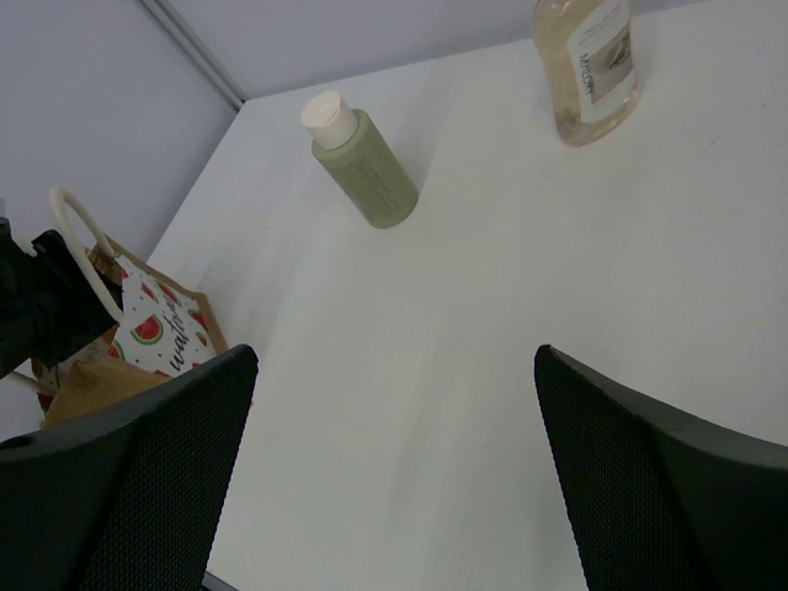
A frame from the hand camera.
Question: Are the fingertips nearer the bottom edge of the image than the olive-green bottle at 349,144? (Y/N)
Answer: Y

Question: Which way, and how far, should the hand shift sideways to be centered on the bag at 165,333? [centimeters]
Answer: 24.1 centimeters to the left

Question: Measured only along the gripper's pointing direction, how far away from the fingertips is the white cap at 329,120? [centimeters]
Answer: 34.0 centimeters

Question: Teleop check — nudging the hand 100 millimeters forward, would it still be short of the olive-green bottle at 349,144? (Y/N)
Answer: Y

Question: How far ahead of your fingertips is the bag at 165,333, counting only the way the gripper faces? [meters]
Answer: 0.204 meters

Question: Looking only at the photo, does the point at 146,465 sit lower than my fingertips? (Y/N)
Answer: Y

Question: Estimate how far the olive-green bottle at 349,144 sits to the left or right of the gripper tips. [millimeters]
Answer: 49 millimeters to the left

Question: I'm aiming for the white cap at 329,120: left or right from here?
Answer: Left

